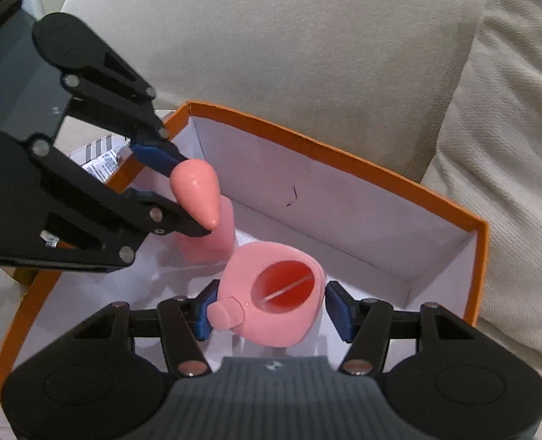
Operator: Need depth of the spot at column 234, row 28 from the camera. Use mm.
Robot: It's about 284 mm away.
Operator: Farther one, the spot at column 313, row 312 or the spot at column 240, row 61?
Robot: The farther one is the spot at column 240, row 61.
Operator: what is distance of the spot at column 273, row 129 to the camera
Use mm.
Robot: I'd estimate 169 mm.
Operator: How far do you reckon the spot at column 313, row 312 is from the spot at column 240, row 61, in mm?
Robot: Roughly 312 mm in a straight line.
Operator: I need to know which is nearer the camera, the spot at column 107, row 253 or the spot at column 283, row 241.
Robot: Pretty sure it's the spot at column 107, row 253.
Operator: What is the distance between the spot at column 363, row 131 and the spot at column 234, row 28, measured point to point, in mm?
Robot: ~206 mm
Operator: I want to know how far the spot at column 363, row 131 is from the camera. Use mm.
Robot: The camera is 286 mm from the spot at column 363, row 131.
